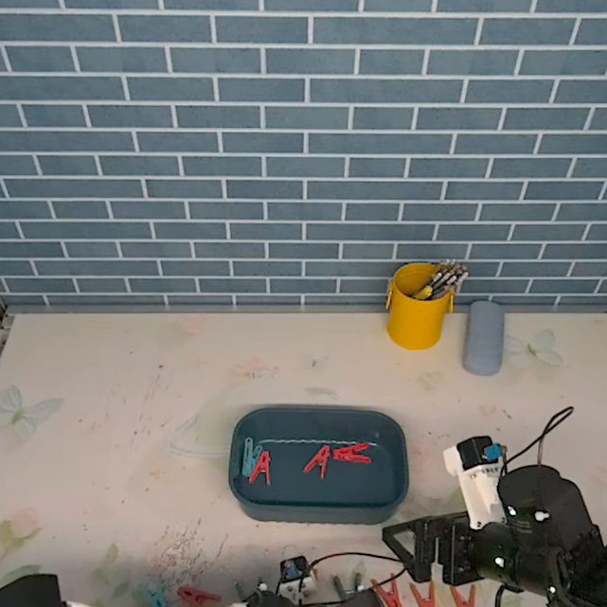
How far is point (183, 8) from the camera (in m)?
0.872
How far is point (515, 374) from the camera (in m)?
1.148
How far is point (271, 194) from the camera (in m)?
1.086
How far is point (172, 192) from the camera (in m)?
1.088
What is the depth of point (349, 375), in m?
1.132
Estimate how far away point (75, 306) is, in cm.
126.1
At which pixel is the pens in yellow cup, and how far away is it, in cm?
(449, 277), 104.7 cm
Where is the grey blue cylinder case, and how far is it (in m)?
(485, 322), 1.191 m
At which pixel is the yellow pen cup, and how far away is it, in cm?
(416, 325), 116.6 cm
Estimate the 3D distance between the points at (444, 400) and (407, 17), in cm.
55.3
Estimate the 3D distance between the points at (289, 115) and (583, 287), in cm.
61.9
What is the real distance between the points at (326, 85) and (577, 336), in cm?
61.6
